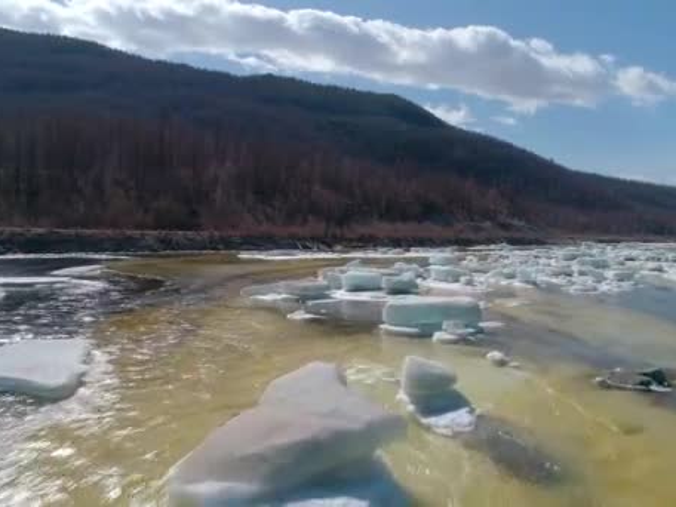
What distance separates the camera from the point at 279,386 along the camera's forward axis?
5.55m

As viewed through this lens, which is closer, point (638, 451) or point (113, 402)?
point (638, 451)

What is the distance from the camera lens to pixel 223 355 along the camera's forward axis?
913 centimetres

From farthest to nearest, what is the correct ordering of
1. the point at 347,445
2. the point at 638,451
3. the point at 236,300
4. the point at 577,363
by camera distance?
the point at 236,300
the point at 577,363
the point at 638,451
the point at 347,445

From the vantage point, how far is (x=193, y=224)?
211 ft

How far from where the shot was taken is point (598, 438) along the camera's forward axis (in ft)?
18.8

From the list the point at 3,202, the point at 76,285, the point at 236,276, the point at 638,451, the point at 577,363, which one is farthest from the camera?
the point at 3,202

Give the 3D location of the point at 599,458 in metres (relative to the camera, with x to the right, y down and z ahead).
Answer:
(2.35, 1.84, 5.25)

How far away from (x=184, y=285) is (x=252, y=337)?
9.87 meters

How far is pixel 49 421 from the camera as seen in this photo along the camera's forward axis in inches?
241

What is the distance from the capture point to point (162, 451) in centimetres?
533

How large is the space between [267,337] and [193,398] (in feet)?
11.8

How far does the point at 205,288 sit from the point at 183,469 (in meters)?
14.9

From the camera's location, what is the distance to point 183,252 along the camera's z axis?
4225 centimetres

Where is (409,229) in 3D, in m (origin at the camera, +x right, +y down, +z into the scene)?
(9.44, -3.19, 77.91)

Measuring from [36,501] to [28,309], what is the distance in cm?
1058

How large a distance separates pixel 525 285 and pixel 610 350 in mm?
10428

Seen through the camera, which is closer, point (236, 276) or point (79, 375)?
point (79, 375)

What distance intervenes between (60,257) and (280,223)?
133 feet

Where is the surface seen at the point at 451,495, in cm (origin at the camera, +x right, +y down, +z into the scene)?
(85, 182, 446)

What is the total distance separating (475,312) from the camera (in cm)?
1109

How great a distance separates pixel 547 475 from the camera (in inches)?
192

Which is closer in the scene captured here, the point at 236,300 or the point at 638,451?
the point at 638,451
